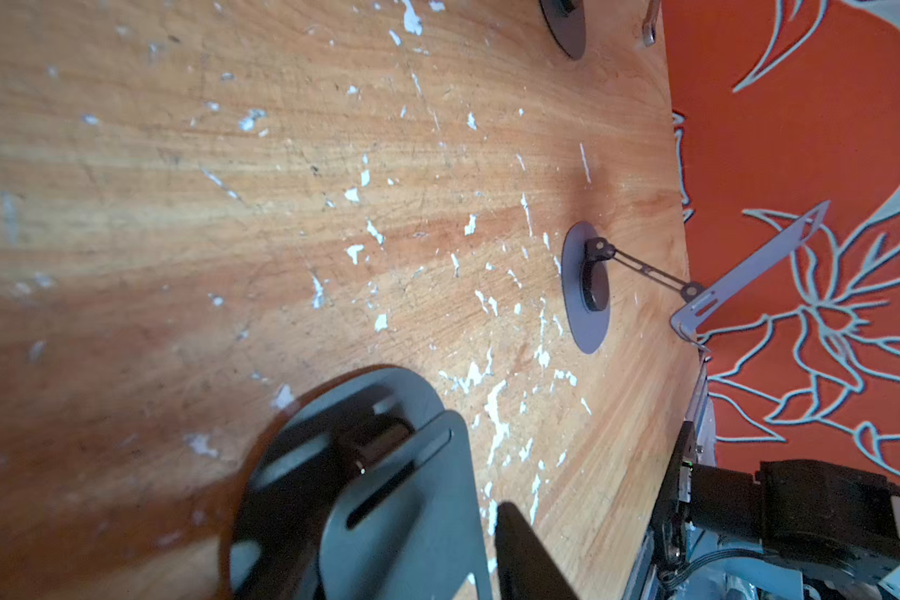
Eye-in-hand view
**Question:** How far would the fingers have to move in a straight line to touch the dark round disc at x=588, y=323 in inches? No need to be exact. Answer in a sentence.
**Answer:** The straight-line distance between the gripper tips and the dark round disc at x=588, y=323 is 8 inches.

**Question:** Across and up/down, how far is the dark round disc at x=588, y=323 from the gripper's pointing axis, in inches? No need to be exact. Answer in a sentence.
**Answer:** The sideways and vertical offset from the gripper's axis to the dark round disc at x=588, y=323 is 5 inches right and 1 inch down.

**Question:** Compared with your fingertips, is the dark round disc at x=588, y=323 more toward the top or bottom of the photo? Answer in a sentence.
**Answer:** The dark round disc at x=588, y=323 is nearer the top of the photo than the fingertips.

